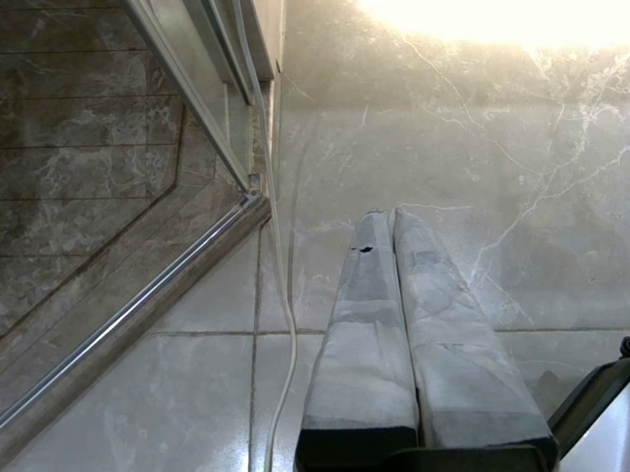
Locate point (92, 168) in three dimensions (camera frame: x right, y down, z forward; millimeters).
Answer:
(-289, -88, 635)

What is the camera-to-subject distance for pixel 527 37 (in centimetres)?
69.2

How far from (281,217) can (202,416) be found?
26.4 centimetres

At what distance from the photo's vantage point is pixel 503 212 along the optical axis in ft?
2.043

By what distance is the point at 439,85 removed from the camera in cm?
67.5

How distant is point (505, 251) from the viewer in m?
0.608

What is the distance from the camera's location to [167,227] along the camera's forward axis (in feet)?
1.969

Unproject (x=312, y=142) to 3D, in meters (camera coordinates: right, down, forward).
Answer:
(-0.003, -0.130, 0.659)

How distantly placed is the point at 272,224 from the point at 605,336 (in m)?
0.455

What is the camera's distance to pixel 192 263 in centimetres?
58.1

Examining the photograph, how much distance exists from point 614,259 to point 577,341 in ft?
0.410

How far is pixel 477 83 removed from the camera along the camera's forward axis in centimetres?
67.4

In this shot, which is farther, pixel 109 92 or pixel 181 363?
pixel 109 92

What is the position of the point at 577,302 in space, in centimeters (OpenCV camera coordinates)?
(34.1, 8.6, 58.5)

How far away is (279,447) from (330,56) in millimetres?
535

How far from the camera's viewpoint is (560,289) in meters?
0.591

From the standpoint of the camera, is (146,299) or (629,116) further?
(629,116)

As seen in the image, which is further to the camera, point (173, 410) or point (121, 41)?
point (121, 41)

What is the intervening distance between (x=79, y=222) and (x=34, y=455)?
277 millimetres

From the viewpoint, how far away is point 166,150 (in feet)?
2.104

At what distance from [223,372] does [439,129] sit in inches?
17.17
